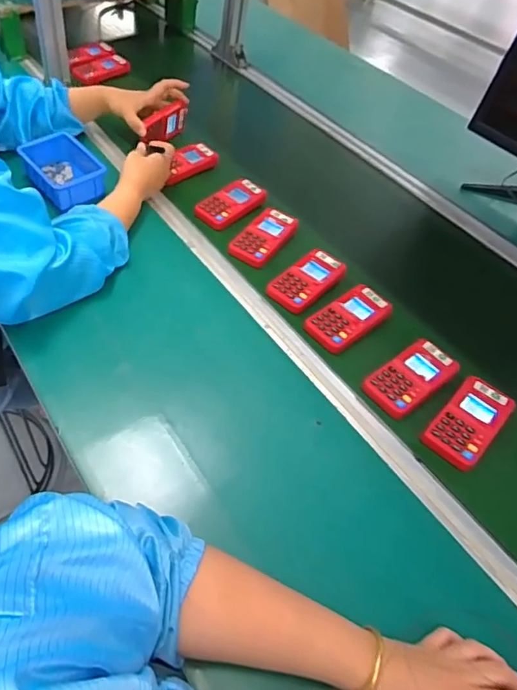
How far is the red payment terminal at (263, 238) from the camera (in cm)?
82.5
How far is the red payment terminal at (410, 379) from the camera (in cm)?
64.8
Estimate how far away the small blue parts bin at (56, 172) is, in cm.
87.8
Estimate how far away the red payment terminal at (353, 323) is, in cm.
71.1
